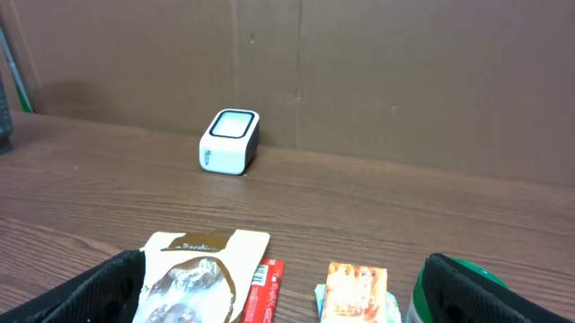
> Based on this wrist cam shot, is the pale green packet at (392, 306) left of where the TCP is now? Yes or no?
no
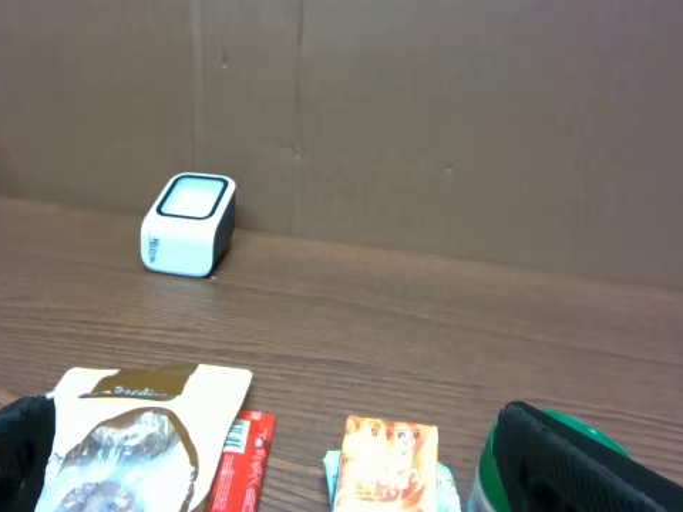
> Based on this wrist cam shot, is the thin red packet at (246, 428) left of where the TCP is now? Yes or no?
yes
